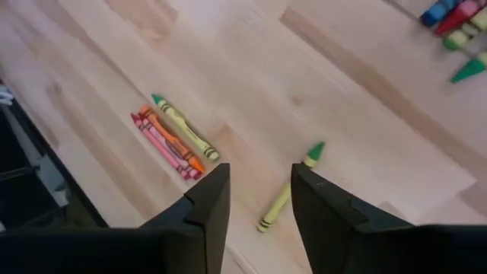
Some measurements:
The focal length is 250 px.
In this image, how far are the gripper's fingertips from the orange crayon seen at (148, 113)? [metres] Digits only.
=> 0.18
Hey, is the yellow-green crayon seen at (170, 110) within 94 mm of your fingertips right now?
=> no
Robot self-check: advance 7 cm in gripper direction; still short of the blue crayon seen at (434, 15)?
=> no
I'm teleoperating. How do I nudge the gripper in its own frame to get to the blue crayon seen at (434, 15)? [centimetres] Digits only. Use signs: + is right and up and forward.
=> [+9, +7, +5]
